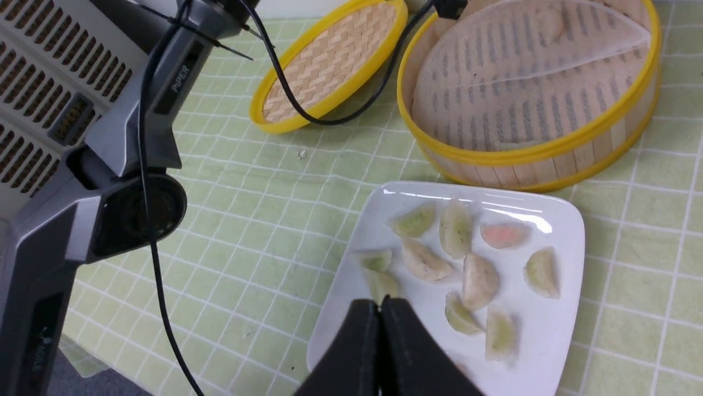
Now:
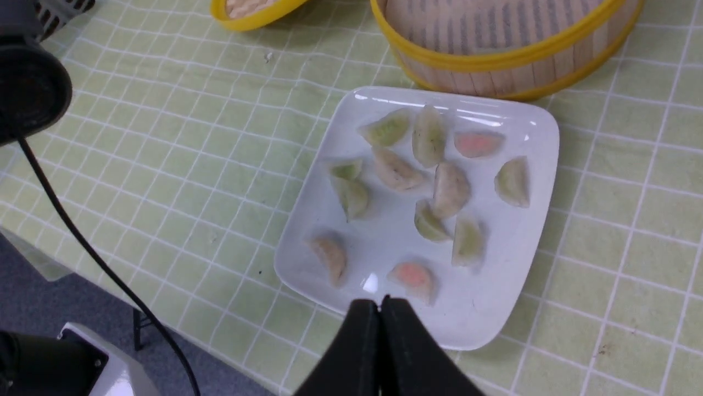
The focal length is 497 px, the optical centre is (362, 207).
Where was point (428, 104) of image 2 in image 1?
[453, 197]
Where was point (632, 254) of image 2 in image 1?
[671, 346]
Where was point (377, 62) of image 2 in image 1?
[403, 157]
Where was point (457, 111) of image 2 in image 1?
[481, 203]
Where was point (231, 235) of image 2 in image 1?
[265, 328]
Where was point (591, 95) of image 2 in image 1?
[613, 185]
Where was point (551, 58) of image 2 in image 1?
[570, 153]
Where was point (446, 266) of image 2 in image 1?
[480, 361]
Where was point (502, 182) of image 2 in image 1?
[531, 273]
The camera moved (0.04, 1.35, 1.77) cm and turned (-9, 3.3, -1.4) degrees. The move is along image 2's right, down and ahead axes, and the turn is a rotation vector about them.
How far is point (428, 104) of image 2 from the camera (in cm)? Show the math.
Match in image 1: (453, 197)
Lens distortion: small
Without the rotation = (453, 197) rotated by (9, -3.3, 1.4) degrees = (426, 120)
Shift in y = 120 - 104 = 16 px
Pixels from centre = 120 - 207 = -87 px
Depth = (focal length · move down - pixels from centre · move ahead) / shift = (497 · 1.35 - (-87) · 1.77) / 16 = (670.95 - (-153.99)) / 16 = 824.94 / 16 = 51.6 cm
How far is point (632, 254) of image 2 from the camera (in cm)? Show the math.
Match in image 1: (671, 346)
Lens distortion: small
Without the rotation = (671, 346) rotated by (9, -3.3, 1.4) degrees = (622, 268)
Shift in y = 268 - 254 = 14 px
Pixels from centre = 268 - 207 = 61 px
Depth = (focal length · move down - pixels from centre · move ahead) / shift = (497 · 1.35 - 61 · 1.77) / 14 = (670.95 - 107.97) / 14 = 562.98 / 14 = 40.2 cm
